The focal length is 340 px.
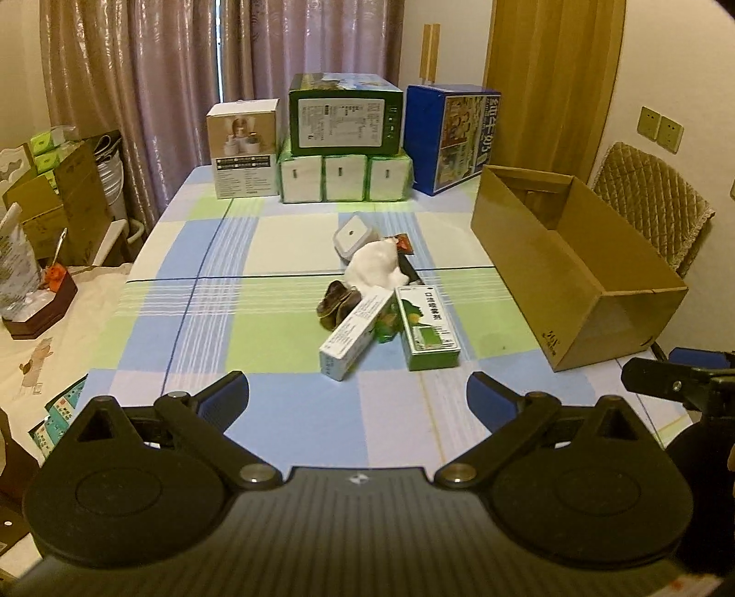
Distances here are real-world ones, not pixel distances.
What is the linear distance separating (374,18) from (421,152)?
107.8cm

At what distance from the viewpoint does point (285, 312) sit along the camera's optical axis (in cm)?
43.7

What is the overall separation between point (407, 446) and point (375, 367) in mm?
103

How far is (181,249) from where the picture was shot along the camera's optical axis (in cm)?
52.7

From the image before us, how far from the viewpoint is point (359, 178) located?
635 mm

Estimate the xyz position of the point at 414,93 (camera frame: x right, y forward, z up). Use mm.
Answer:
(110, 596, 393)

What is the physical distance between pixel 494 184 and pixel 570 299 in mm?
245

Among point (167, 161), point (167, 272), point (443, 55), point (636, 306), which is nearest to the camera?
point (636, 306)

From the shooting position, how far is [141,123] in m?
1.261

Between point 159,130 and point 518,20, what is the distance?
5.104 feet

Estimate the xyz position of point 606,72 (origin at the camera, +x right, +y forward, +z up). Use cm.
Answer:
(78.3, 70.3, 69.2)

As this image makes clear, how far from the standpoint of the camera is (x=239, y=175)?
62.8 cm

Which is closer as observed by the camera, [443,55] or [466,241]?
[466,241]

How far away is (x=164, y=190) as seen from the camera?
4.978 ft

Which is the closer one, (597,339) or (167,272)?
(597,339)

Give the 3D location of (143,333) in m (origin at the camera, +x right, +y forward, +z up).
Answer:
(-0.285, 0.388, -0.056)

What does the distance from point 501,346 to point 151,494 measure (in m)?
0.425

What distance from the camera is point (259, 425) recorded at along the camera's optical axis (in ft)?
1.032

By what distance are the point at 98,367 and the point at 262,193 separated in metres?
0.461

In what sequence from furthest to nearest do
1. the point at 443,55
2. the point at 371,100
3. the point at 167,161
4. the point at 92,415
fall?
the point at 167,161, the point at 443,55, the point at 371,100, the point at 92,415

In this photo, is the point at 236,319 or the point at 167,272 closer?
the point at 236,319

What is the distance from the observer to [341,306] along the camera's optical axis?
1.280ft

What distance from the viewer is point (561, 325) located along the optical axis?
360mm
